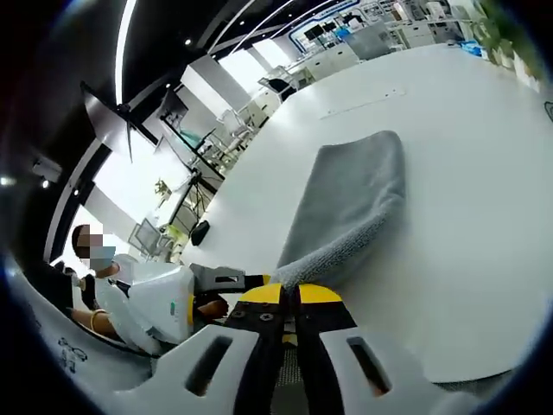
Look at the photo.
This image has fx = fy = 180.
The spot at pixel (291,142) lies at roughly 0.576 metres from the camera.
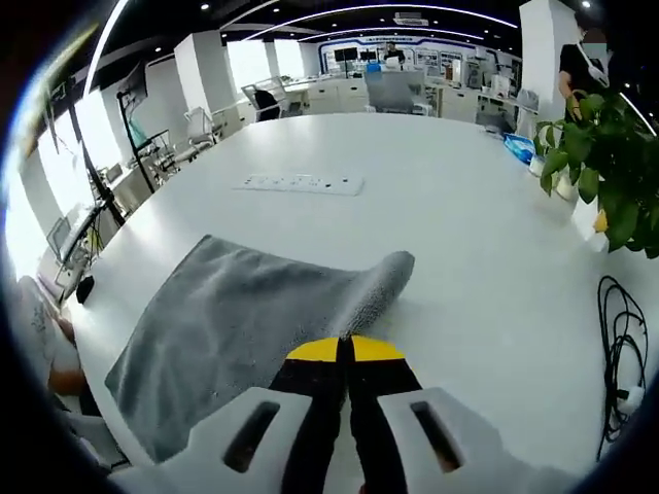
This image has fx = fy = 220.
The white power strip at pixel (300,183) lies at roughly 0.406 metres from the camera.
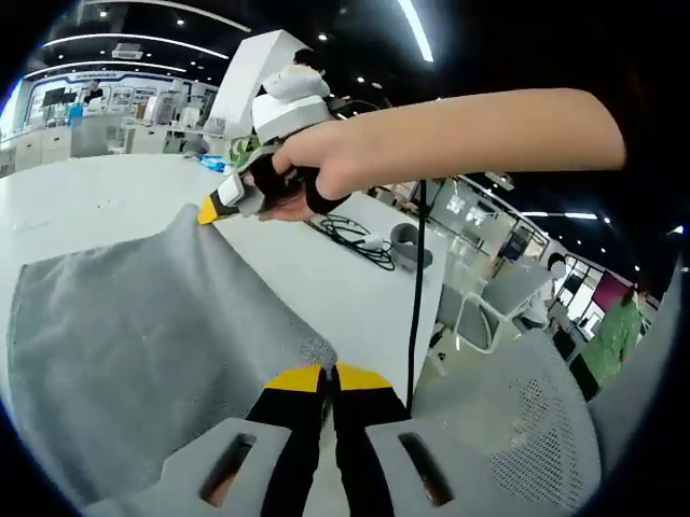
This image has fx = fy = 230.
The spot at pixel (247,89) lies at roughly 2.234 metres from the camera.
